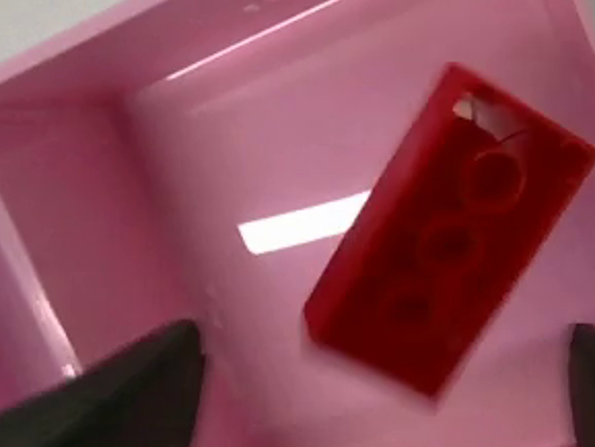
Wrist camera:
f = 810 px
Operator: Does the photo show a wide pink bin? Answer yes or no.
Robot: Yes.
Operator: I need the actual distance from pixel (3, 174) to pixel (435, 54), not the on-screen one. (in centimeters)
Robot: 12.4
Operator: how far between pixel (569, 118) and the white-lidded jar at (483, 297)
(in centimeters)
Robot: Not in view.
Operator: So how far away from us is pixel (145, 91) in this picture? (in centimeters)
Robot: 26.8
